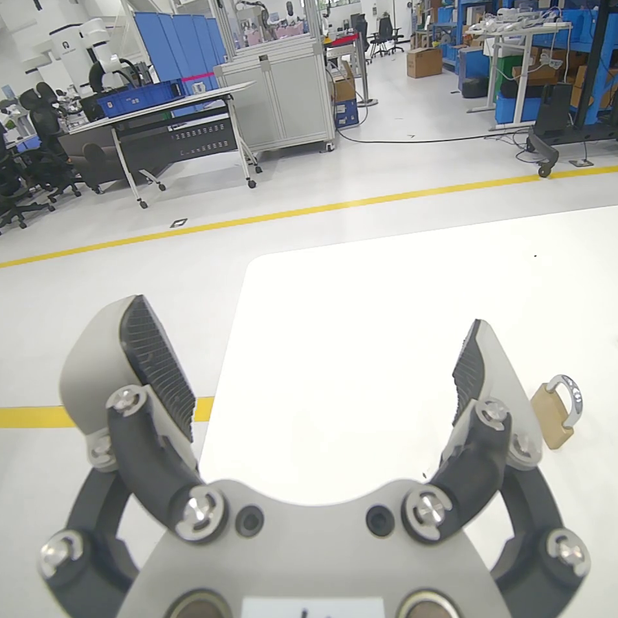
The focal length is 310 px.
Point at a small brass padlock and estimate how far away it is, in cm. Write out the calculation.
Pixel: (557, 413)
Edges: (549, 381), (570, 437)
Apparent span = √((570 − 549)² + (437 − 381)²) = 60 px
Physical span ≈ 4.7 cm
Depth = focal length × physical span / apparent span = 310 × 4.7 / 60 = 24.3 cm
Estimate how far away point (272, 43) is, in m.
2.496
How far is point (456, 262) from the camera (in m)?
0.424
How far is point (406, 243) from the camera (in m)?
0.470
